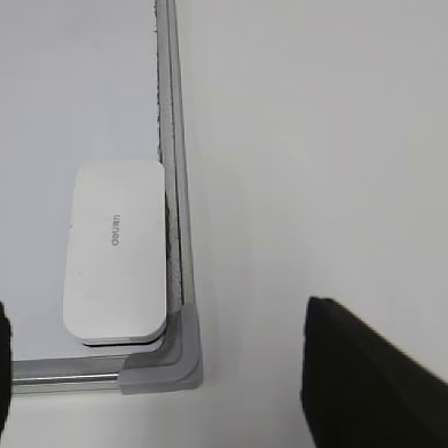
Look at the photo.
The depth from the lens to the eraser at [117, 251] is 35.1 centimetres.
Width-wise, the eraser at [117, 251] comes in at 6.1 centimetres.
